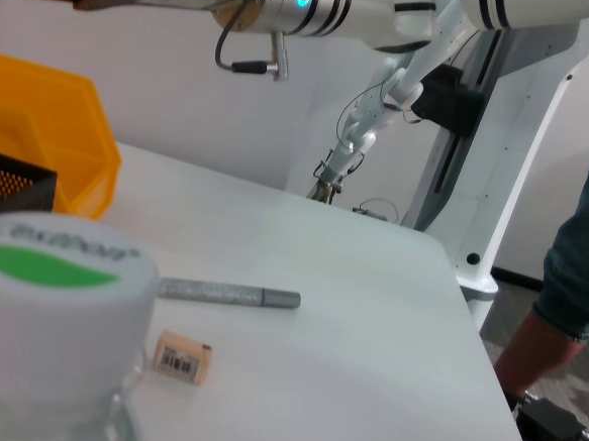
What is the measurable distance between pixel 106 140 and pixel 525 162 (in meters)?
1.667

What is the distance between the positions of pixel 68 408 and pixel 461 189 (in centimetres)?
199.6

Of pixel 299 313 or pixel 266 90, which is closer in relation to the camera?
pixel 299 313

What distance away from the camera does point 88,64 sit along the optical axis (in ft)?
2.527

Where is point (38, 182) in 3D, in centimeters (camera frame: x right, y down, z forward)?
(-12.6, -1.9, 30.2)

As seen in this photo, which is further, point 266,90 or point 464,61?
point 464,61

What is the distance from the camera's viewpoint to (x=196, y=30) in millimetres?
757

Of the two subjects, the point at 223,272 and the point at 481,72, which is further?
the point at 481,72

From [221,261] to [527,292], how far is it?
9.409 feet

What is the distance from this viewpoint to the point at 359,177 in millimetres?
2719

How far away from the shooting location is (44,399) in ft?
0.301

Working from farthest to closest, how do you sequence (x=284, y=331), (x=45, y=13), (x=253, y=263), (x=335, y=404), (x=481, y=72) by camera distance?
(x=481, y=72), (x=45, y=13), (x=253, y=263), (x=284, y=331), (x=335, y=404)

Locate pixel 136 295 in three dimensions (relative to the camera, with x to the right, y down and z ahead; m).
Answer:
(-0.024, 0.012, 0.094)

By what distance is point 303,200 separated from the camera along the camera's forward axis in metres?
0.756

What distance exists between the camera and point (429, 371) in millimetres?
459

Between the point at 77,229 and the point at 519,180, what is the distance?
6.534 feet

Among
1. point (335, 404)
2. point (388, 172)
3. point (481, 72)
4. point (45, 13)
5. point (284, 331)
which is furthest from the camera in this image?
point (388, 172)

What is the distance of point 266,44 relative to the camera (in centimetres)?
76.5

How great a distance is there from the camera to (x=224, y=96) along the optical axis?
30.89 inches

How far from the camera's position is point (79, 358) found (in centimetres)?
9.1

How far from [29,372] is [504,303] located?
2982 millimetres

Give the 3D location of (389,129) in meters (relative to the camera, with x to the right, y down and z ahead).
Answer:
(0.405, -0.388, 2.641)

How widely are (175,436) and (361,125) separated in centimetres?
165.4
